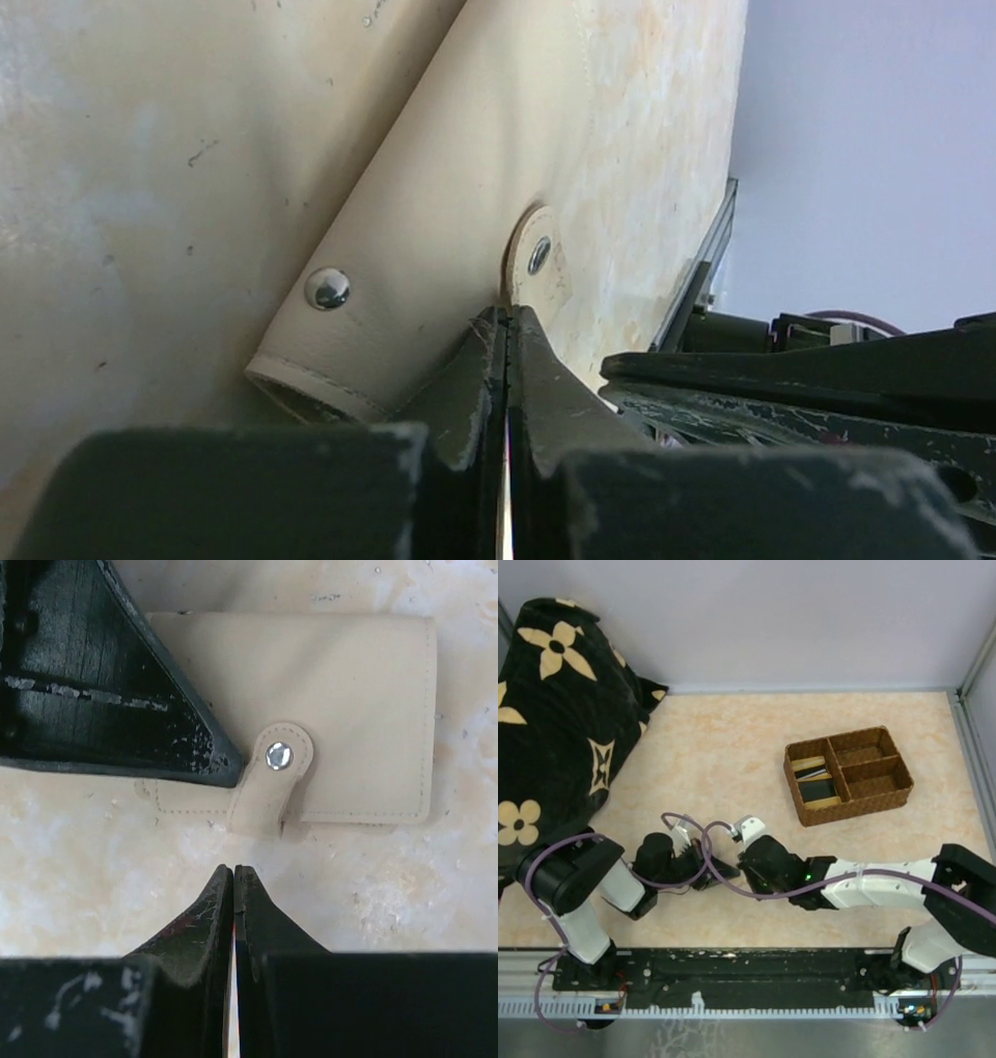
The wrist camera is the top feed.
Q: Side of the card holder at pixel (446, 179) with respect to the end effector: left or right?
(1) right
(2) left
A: (2)
